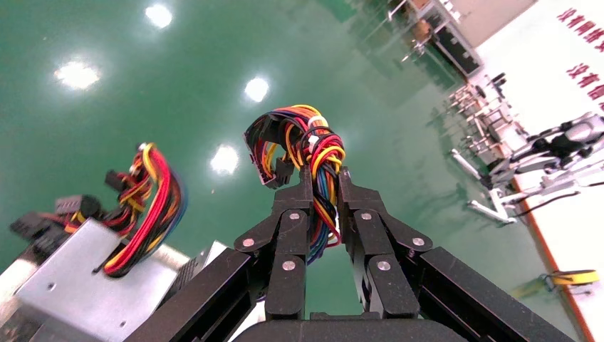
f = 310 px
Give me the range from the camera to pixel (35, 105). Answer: 1102 millimeters.
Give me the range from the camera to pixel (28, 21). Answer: 1238 millimeters.
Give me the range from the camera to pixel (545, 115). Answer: 5121 millimeters.
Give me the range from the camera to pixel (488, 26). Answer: 6320 millimeters.
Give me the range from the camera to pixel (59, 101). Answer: 1163 millimeters.
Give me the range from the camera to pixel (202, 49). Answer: 1814 millimeters.
